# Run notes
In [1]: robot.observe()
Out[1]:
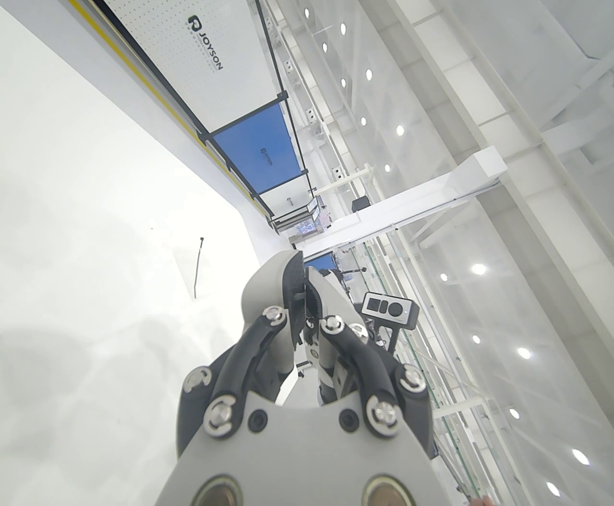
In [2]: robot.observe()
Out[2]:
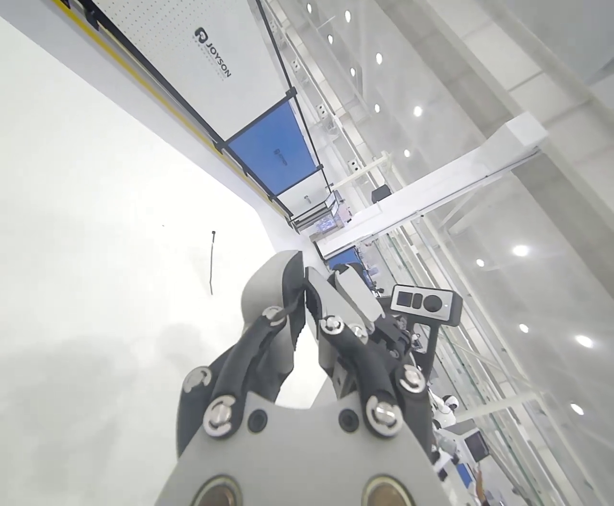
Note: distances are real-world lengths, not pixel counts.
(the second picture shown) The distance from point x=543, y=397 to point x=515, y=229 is 10 feet.
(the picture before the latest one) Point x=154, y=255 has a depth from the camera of 1 foot.
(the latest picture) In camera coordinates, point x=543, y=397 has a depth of 11 feet.
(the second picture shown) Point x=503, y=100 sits 8 feet from the camera.
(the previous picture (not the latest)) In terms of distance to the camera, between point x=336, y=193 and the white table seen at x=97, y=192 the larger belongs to point x=336, y=193.
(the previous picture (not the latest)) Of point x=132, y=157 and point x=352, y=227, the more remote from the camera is point x=352, y=227.
